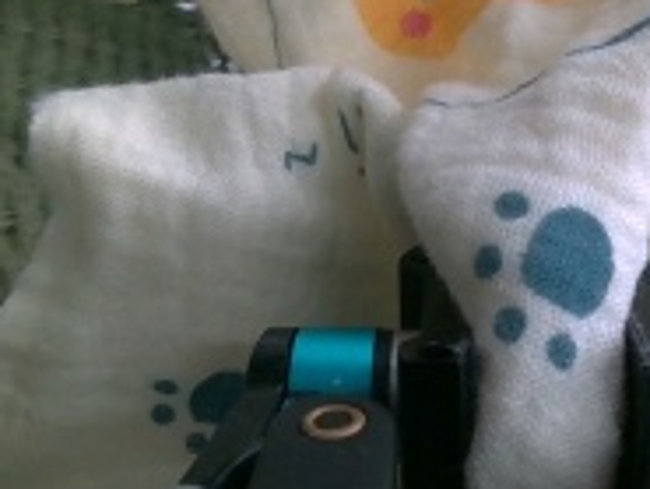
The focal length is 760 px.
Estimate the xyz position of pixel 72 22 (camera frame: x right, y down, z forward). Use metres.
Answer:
(-0.093, -0.083, 0.307)

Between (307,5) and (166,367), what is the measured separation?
2.28 inches

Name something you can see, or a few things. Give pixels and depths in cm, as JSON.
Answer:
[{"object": "printed cloth", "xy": [549, 198], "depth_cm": 8.3}]

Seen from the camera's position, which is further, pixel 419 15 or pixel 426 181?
pixel 419 15

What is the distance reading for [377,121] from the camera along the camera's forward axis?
9.9 cm

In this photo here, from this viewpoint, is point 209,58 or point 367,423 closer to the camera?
point 367,423

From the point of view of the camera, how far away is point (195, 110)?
10.6 centimetres

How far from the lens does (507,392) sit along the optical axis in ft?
0.26

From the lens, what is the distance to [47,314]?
10.7 centimetres

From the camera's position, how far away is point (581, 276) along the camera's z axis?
80 millimetres

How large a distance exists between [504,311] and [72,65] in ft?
0.83

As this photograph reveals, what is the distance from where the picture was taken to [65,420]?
11.2 centimetres

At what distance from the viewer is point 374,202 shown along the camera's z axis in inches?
4.07

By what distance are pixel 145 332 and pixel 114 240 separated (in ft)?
0.04

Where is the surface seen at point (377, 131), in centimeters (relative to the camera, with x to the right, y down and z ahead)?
(0.7, -1.5, 9.9)

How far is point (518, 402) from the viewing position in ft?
0.26

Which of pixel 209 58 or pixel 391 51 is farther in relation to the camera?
pixel 209 58
